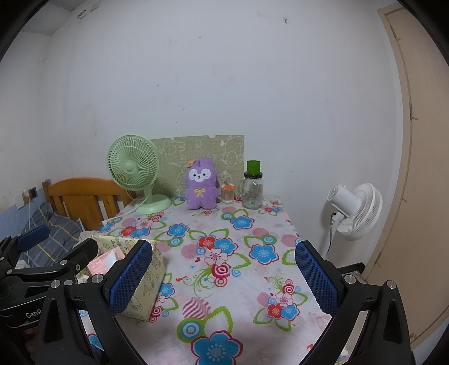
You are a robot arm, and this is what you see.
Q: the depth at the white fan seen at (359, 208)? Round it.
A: 59 centimeters from the camera.
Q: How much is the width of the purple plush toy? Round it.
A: My estimate is 12 centimeters.
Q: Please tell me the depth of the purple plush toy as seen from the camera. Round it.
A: About 68 centimeters from the camera.
